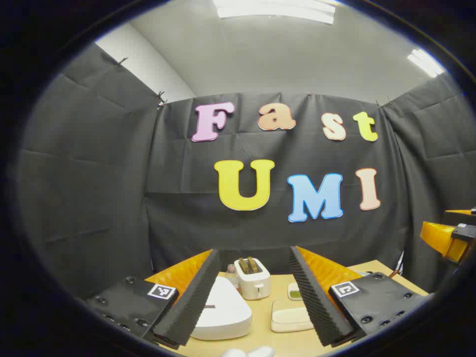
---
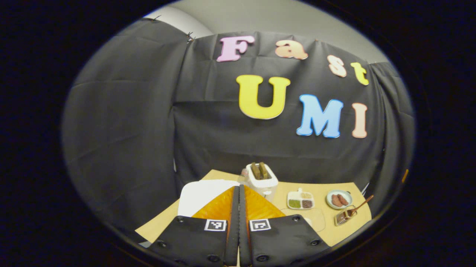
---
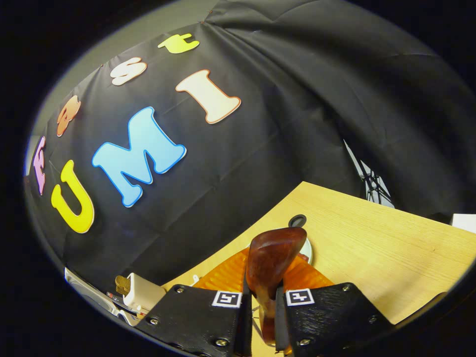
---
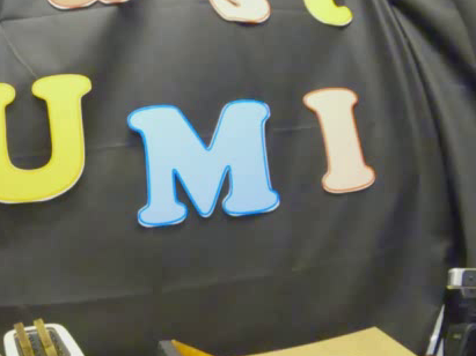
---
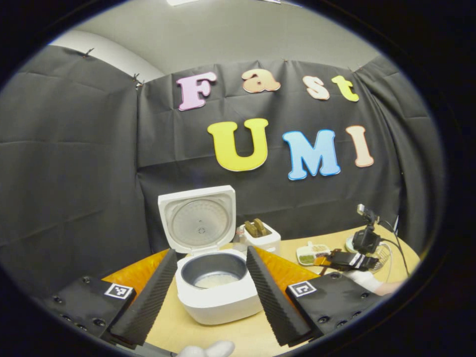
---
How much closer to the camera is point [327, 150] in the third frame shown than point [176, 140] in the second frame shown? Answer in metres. 0.304 m
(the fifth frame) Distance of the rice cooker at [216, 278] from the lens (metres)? about 0.492 m
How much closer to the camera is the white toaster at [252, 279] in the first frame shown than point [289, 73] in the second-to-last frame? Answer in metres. 0.461 m
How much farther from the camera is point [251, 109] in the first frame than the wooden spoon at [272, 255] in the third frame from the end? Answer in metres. 0.958 m
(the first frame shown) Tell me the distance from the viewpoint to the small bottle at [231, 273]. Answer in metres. about 0.632 m
